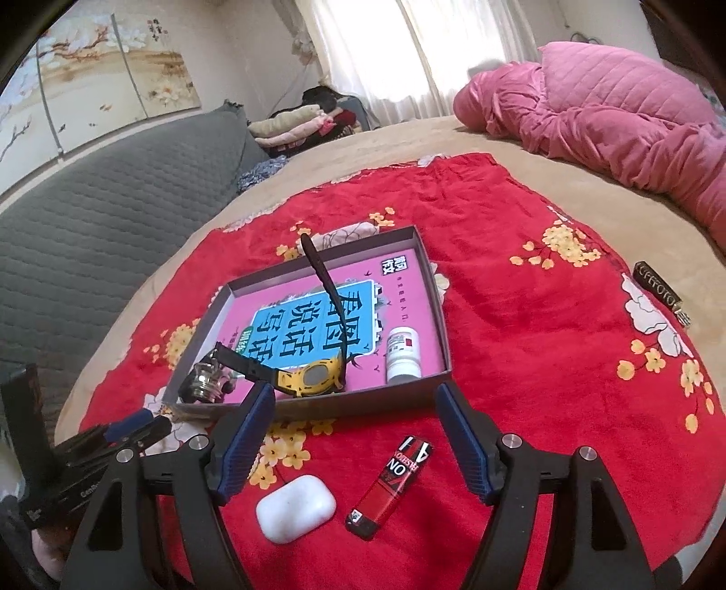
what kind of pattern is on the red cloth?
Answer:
it has a floral pattern with yellow and white flowers.
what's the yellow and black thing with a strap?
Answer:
it looks like a wristwatch.
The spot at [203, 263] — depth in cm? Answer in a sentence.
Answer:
Relative to the camera, the spot at [203, 263] sits at a depth of 62.1 centimeters.
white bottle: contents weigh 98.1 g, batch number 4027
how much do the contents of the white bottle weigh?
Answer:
98.1 g
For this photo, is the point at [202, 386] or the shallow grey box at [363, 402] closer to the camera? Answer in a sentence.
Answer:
Comparing the point at [202, 386] with the shallow grey box at [363, 402], the nearer to the camera is the shallow grey box.
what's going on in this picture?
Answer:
a gripper is held over a bed with a red flowery cover, where a shallow box of small items sits with a few other things around it.
